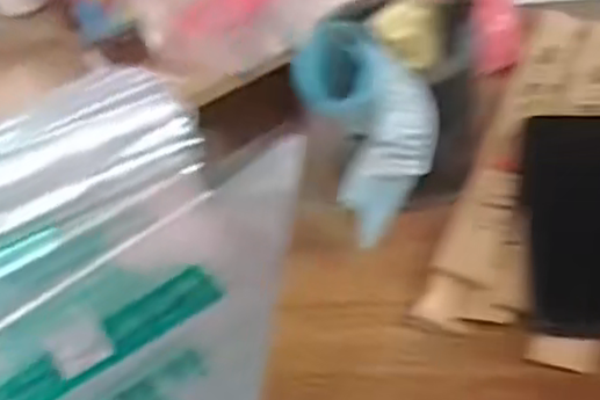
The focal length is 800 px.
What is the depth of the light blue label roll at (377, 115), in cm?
40.8
